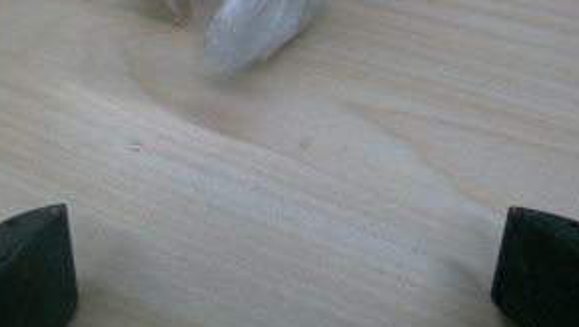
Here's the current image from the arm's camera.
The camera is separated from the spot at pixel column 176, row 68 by 13 cm.
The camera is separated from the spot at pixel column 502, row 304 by 10 cm.
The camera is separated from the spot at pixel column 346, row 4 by 15 cm.
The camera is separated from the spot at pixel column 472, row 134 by 12 cm.
